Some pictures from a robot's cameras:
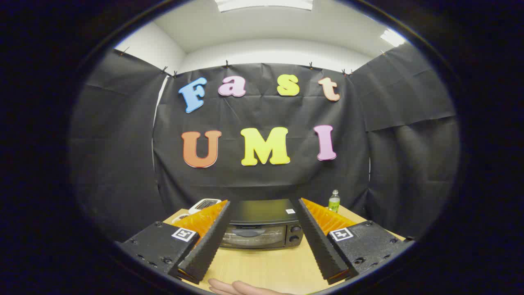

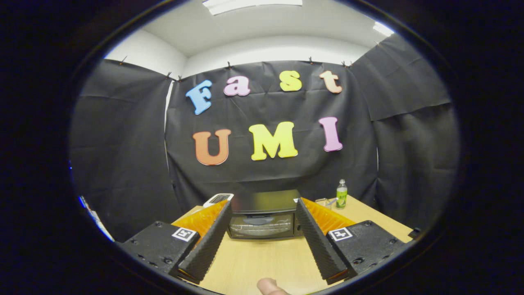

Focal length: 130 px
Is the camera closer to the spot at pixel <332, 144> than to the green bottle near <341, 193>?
no
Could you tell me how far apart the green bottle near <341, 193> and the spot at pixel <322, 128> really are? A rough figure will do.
65 centimetres
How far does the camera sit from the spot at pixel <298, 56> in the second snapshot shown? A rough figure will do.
129 centimetres
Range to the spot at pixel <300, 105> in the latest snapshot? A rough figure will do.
113 centimetres
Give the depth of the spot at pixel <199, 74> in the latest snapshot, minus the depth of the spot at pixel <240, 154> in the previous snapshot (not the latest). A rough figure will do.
26 centimetres
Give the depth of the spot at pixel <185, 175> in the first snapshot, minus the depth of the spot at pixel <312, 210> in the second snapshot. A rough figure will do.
79 centimetres
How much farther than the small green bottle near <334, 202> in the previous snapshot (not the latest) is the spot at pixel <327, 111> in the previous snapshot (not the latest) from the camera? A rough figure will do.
54 centimetres
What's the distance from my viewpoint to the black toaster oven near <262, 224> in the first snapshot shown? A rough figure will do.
37 centimetres
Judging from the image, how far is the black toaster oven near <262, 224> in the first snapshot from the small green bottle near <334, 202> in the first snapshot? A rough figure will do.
44 centimetres
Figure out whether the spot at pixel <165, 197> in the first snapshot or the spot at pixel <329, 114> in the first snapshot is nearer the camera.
the spot at pixel <165, 197> in the first snapshot
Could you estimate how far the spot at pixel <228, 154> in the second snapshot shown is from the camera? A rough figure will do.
105 centimetres
